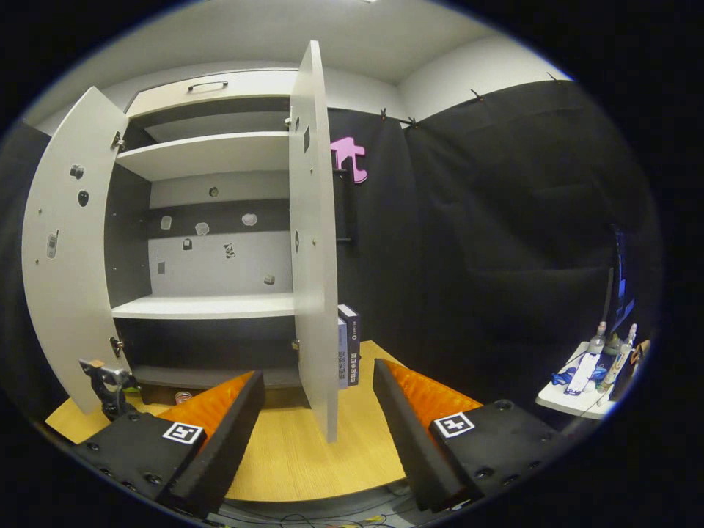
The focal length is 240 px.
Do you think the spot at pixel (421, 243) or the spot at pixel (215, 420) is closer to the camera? the spot at pixel (215, 420)
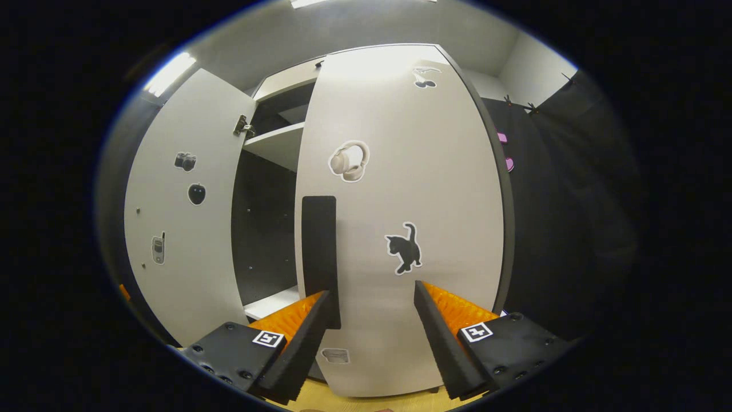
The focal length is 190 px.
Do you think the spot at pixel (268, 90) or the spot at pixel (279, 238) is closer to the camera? the spot at pixel (268, 90)
